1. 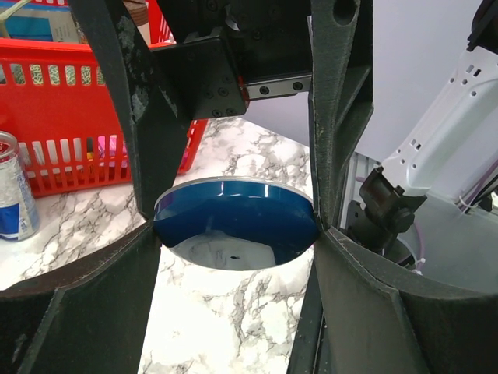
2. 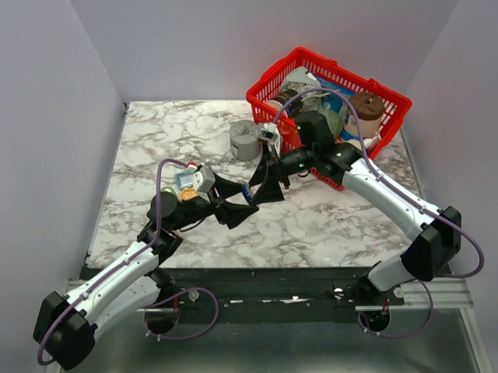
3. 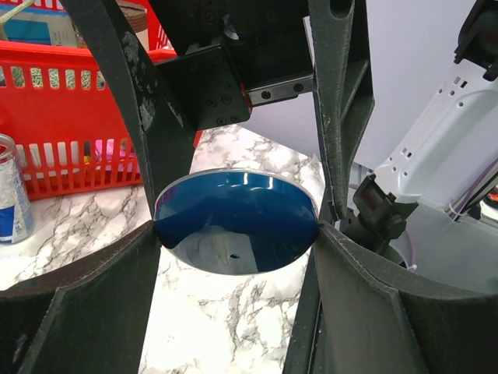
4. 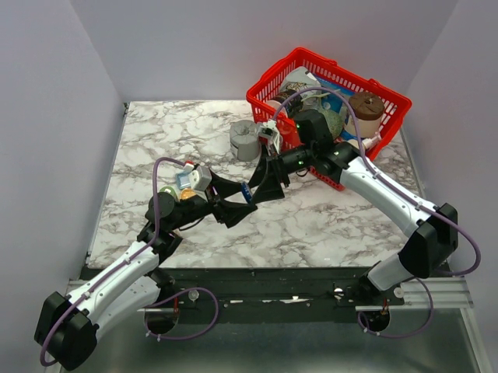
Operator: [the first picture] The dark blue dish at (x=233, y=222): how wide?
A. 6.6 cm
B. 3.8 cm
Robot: A
